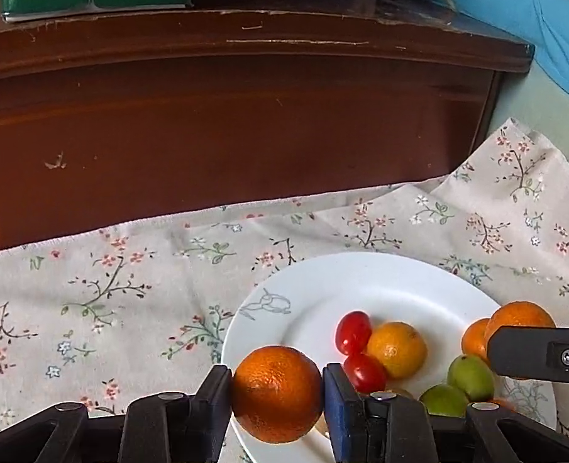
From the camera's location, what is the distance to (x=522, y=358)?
0.143m

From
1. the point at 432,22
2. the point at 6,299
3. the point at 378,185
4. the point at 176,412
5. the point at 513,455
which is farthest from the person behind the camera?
the point at 378,185

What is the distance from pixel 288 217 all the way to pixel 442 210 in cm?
13.9

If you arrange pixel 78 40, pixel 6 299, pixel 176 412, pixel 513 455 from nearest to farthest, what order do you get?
pixel 513 455, pixel 176 412, pixel 78 40, pixel 6 299

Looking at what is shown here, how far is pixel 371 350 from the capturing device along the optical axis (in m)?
0.255

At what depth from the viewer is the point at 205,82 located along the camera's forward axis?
0.962 ft

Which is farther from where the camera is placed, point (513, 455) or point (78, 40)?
point (78, 40)

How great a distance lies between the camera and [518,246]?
0.389 m

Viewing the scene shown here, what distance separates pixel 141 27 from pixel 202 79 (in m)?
0.059

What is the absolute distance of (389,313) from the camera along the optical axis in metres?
0.300

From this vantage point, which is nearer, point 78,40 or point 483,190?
point 78,40

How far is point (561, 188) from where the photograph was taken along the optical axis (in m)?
0.347

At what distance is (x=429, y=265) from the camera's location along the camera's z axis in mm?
328

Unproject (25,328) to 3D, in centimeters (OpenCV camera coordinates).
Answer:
(-16.2, 5.8, 25.6)

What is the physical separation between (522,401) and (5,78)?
36.7 centimetres

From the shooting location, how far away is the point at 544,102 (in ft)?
1.202

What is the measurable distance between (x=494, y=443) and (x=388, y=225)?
320 mm

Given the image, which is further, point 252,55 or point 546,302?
point 546,302

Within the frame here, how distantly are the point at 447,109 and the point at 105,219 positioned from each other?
0.981 ft

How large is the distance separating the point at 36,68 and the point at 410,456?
0.864 ft

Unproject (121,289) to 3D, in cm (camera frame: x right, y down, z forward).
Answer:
(-10.7, 3.7, 29.4)

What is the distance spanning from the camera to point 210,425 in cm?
10.4

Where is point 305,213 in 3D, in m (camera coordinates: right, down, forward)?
(0.017, -0.015, 0.384)
